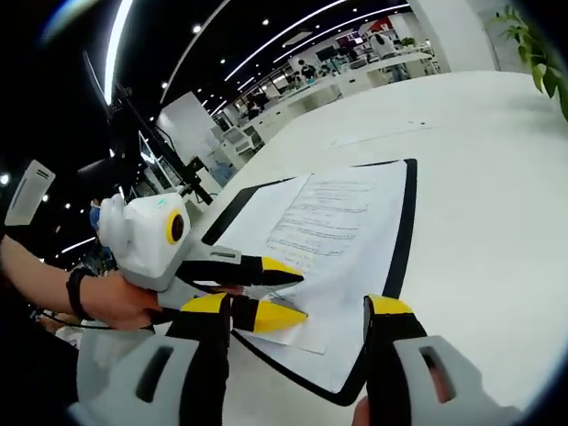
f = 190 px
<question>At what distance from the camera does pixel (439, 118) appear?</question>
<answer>10.8 in</answer>
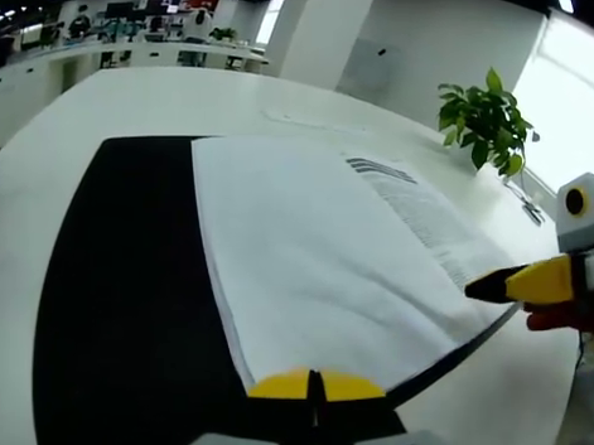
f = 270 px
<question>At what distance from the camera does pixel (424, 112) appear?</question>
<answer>96.2 in</answer>
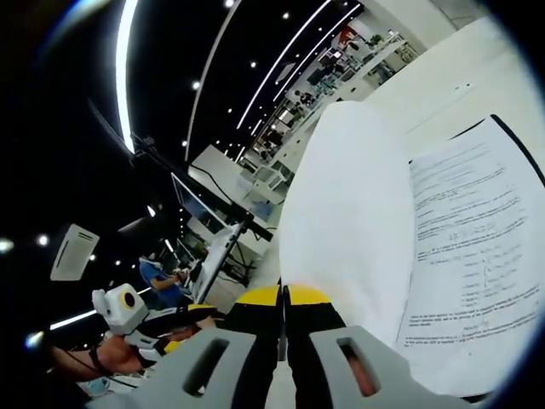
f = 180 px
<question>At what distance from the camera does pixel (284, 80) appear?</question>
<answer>200.0 in</answer>
